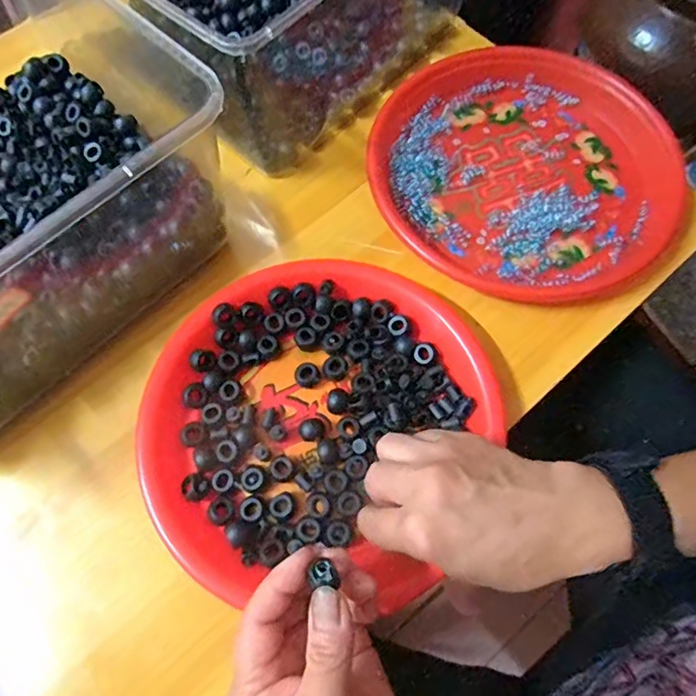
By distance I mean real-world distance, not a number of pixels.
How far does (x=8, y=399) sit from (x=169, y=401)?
10.0cm

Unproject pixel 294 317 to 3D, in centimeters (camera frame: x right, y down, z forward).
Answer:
(-3.8, -2.2, 37.7)

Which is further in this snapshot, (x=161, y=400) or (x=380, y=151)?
(x=380, y=151)

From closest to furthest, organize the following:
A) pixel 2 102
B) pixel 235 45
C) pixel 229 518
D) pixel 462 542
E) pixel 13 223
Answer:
pixel 462 542, pixel 235 45, pixel 229 518, pixel 13 223, pixel 2 102

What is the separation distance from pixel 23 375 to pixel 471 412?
0.29m

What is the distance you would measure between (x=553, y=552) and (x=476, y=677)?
20.5cm

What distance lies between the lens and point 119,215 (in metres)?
0.38

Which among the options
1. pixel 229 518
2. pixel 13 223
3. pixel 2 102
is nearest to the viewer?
pixel 229 518

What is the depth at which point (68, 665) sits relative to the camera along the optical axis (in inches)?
12.30

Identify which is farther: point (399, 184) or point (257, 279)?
point (399, 184)

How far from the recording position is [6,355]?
1.072 feet

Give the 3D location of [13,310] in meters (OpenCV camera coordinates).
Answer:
(-0.180, -0.020, 0.282)

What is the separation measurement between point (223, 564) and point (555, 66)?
1.556ft

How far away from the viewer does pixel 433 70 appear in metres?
0.45

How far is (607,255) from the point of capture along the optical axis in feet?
1.33

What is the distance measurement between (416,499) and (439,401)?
0.341 ft

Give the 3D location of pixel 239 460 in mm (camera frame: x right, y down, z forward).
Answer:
(-72, 75, 349)

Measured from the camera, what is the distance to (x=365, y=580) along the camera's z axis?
0.866 ft

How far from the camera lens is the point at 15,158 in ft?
1.38

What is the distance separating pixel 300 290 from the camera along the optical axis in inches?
14.74

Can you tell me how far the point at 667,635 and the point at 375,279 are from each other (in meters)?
0.26

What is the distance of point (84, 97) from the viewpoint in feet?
1.34

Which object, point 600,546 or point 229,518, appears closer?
point 600,546
